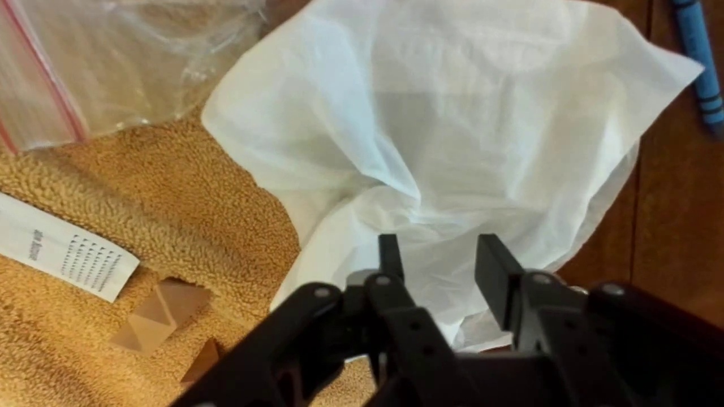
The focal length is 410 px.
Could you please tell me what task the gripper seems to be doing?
Possibly reaching for the thin white sheet
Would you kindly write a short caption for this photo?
A black gripper hovers over a crumpled white sheet lying across a tan cloth and a brown wooden surface.
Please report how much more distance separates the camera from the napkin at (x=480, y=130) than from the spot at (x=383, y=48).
Around 1.0 inches, I think.
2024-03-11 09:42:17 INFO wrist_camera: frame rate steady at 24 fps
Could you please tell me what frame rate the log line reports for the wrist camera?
24 fps
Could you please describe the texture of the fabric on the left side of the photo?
It has a fuzzy, looped texture like terry cloth.
